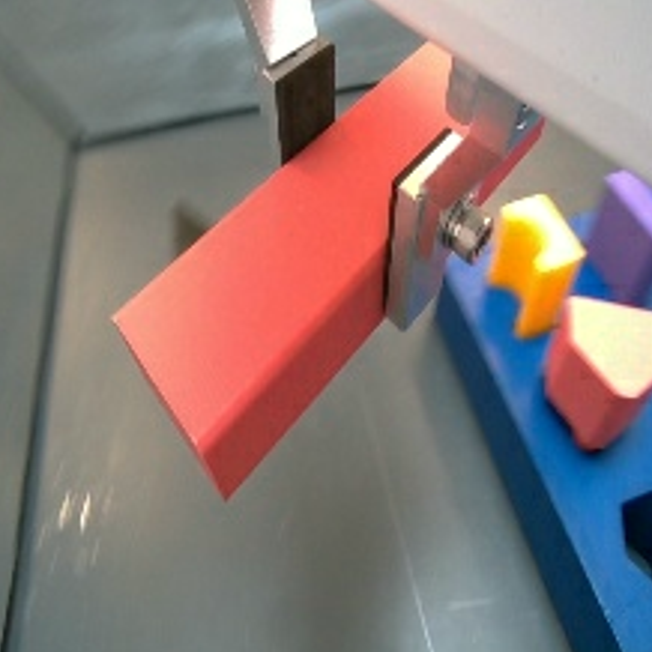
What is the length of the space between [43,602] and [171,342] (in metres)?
0.262

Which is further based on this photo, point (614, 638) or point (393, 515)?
point (393, 515)

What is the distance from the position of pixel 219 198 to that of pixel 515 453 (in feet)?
1.113

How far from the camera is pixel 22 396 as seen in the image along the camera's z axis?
0.357 meters

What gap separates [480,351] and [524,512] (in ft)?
0.275

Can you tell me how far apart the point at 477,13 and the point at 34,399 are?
0.400 metres

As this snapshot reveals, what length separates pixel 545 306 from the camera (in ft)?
1.000

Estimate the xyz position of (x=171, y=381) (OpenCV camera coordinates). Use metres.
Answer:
(-0.038, 0.010, 0.114)

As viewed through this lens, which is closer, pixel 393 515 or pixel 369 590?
pixel 369 590

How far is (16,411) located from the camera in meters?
0.349

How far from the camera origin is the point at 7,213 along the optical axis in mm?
428

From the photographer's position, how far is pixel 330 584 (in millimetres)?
294

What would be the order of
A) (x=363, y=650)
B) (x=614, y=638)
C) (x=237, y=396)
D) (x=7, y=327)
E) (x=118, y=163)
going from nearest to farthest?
(x=237, y=396) < (x=614, y=638) < (x=363, y=650) < (x=7, y=327) < (x=118, y=163)

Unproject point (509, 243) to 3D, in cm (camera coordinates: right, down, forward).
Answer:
(12.7, -4.2, 31.9)

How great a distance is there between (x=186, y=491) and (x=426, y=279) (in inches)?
9.87

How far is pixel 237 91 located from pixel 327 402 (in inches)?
13.12

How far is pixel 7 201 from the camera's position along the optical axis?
0.435 m

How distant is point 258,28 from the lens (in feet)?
0.435

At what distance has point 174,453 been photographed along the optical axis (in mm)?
345

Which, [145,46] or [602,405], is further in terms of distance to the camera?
[145,46]

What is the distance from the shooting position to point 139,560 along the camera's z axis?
1.007ft

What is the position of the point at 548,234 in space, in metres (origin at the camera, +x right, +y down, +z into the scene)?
(0.143, -0.044, 0.296)

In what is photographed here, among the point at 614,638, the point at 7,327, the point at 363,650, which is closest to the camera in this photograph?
the point at 614,638
